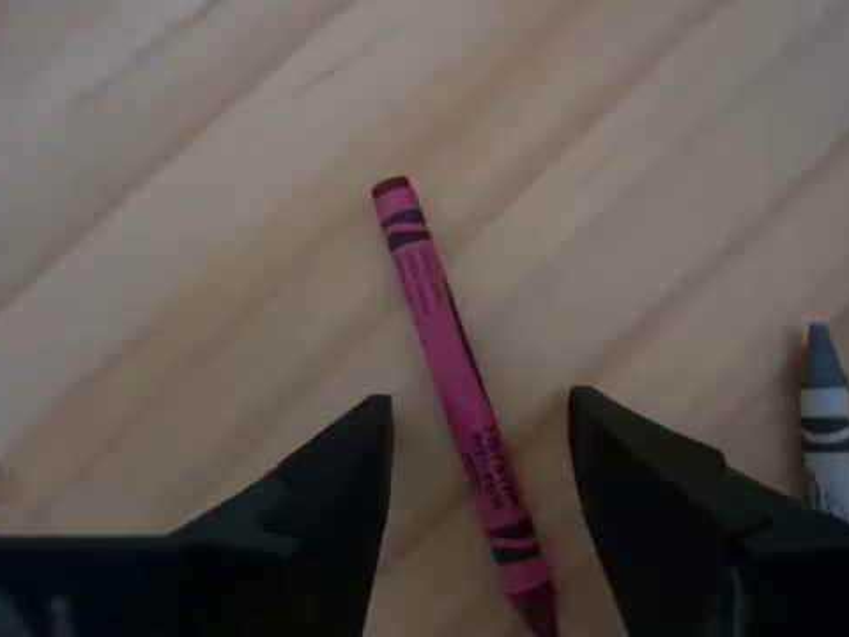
gripper left or right of the grey crayon at [832, 459]? Answer: left
Would a person carrying the pink crayon at [526, 572] over to the grey crayon at [832, 459] have to move it toward the right or the left side of the photo? Answer: right
Measured from the pink crayon at [526, 572], is the grey crayon at [832, 459] up or down in the camera frame? Answer: up
